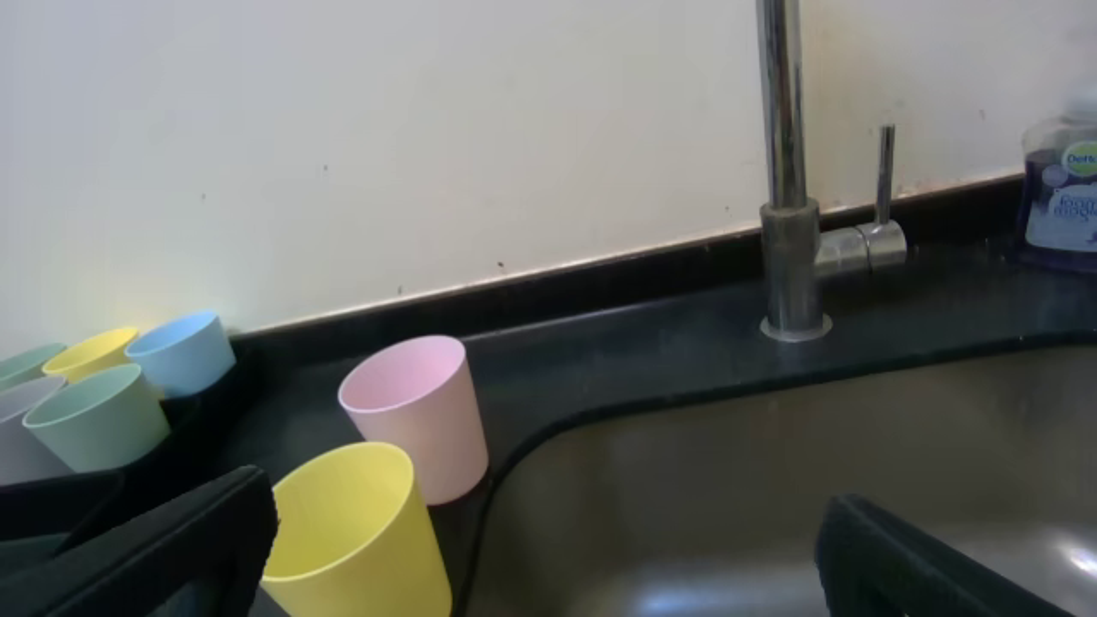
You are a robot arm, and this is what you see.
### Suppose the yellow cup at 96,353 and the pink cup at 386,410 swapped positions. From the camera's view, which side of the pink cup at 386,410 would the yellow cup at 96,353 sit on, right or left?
right

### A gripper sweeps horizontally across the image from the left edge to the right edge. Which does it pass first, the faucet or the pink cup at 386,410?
the pink cup

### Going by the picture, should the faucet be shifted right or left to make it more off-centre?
right

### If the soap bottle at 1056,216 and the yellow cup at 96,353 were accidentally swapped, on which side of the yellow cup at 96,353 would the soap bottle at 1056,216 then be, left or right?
left

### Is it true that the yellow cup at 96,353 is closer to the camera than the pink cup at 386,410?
no

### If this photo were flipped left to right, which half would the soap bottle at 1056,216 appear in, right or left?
left

